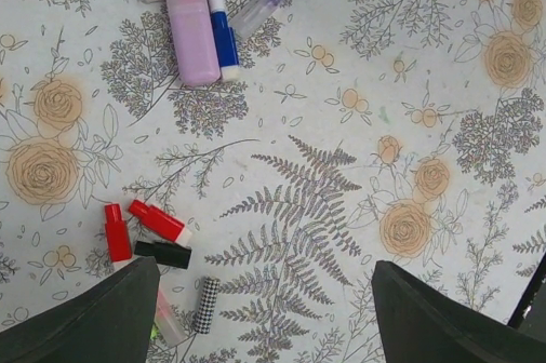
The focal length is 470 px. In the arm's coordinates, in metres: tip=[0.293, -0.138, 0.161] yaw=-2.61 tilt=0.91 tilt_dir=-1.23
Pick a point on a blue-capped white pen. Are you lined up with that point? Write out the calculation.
Blue-capped white pen: at (225, 42)
Going straight down, the gripper lands at: (215, 240)
Gap right in the picture ≈ 0.004 m
Gap up in the picture ≈ 0.121 m
Picture right, in the arm's axes = (cos(yaw), sin(yaw)) = (cos(-2.61), sin(-2.61)) = (-0.862, -0.507)
Picture up, in the arm's axes = (-sin(yaw), cos(yaw)) = (0.507, -0.862)
Move = gap right × picture right + gap up × picture up = 0.004 × (-0.862, -0.507) + 0.121 × (0.507, -0.862) = (0.058, -0.106) m
New position = tip + move = (0.293, -0.138) + (0.058, -0.106) = (0.351, -0.244) m
Length of the move = √(0.058² + (-0.106)²) = 0.121 m
Lined up (within 0.02 m)? 0.121 ≥ 0.02, so no
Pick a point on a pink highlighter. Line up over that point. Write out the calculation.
Pink highlighter: at (186, 30)
Going straight down, the gripper lands at: (215, 240)
Gap right in the picture ≈ -0.020 m
Gap up in the picture ≈ 0.123 m
Picture right, in the arm's axes = (cos(yaw), sin(yaw)) = (cos(-2.61), sin(-2.61)) = (-0.862, -0.507)
Picture up, in the arm's axes = (-sin(yaw), cos(yaw)) = (0.507, -0.862)
Move = gap right × picture right + gap up × picture up = -0.020 × (-0.862, -0.507) + 0.123 × (0.507, -0.862) = (0.080, -0.096) m
New position = tip + move = (0.293, -0.138) + (0.080, -0.096) = (0.373, -0.234) m
Length of the move = √(0.080² + (-0.096)²) = 0.125 m
Lined up to begin with (within 0.02 m)? 0.125 ≥ 0.02, so no
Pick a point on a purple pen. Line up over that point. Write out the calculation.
Purple pen: at (250, 17)
Going straight down, the gripper lands at: (215, 240)
Gap right in the picture ≈ 0.019 m
Gap up in the picture ≈ 0.139 m
Picture right, in the arm's axes = (cos(yaw), sin(yaw)) = (cos(-2.61), sin(-2.61)) = (-0.862, -0.507)
Picture up, in the arm's axes = (-sin(yaw), cos(yaw)) = (0.507, -0.862)
Move = gap right × picture right + gap up × picture up = 0.019 × (-0.862, -0.507) + 0.139 × (0.507, -0.862) = (0.054, -0.129) m
New position = tip + move = (0.293, -0.138) + (0.054, -0.129) = (0.347, -0.267) m
Length of the move = √(0.054² + (-0.129)²) = 0.140 m
Lined up to begin with (within 0.02 m)? 0.140 ≥ 0.02, so no
